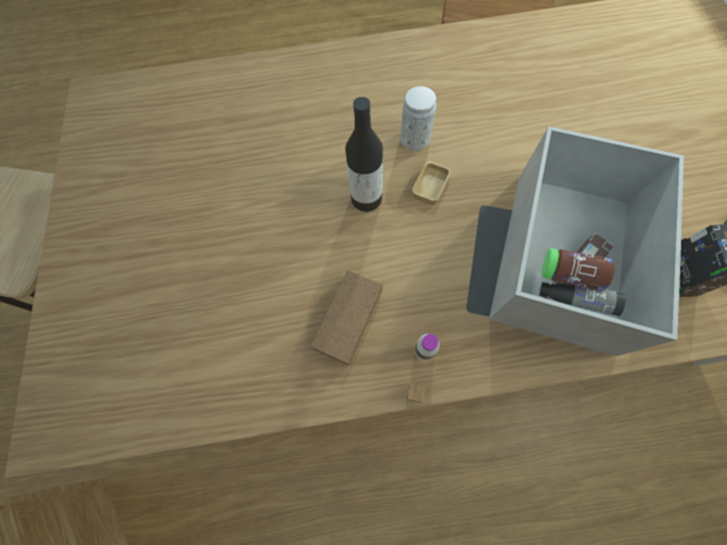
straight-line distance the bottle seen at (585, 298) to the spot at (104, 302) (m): 1.019
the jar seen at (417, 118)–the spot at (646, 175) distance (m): 0.504
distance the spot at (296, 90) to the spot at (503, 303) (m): 0.808
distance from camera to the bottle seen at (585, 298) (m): 0.732
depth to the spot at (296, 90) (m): 1.070
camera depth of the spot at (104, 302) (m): 0.860
